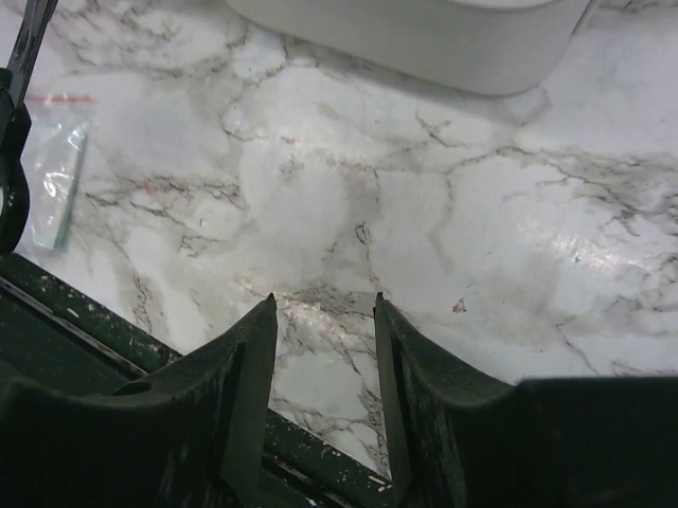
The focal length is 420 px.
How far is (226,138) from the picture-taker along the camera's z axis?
0.271m

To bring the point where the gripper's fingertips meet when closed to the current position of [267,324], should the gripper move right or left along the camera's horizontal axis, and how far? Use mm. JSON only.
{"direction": "left", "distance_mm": 18}

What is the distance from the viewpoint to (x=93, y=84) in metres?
0.301

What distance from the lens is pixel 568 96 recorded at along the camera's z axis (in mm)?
217

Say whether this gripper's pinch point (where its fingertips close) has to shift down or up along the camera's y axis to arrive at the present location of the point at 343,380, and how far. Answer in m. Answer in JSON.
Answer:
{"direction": "down", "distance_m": 0.054}

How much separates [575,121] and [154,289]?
0.276 meters

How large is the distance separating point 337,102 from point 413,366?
202 millimetres

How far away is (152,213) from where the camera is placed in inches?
11.21

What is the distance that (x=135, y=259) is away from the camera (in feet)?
0.944

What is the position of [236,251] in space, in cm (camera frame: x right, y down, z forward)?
(-6.7, -0.3, 26.7)

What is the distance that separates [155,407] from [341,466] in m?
0.215

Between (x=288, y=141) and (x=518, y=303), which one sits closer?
(x=518, y=303)

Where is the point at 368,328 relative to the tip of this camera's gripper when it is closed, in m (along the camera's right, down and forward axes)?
(0.021, 0.022, 0.093)

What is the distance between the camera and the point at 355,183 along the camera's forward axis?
247mm

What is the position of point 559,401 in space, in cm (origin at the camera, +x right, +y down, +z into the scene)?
(1.7, 1.2, 3.3)

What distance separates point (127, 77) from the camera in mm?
293

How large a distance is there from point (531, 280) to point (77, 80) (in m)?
0.340

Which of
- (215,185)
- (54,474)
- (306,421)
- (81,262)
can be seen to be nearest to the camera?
(54,474)

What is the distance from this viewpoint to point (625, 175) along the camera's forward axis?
0.209 metres

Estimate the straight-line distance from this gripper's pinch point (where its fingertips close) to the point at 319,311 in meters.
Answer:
0.103

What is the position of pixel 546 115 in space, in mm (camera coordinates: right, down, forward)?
(109, -75, 220)

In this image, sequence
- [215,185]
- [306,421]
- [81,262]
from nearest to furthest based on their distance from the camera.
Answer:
[306,421], [215,185], [81,262]

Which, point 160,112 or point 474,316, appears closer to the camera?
point 474,316

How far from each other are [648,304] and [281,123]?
0.741 feet

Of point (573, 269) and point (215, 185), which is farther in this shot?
point (215, 185)

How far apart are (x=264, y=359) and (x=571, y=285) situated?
0.551 feet

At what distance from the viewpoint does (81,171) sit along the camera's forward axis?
302mm
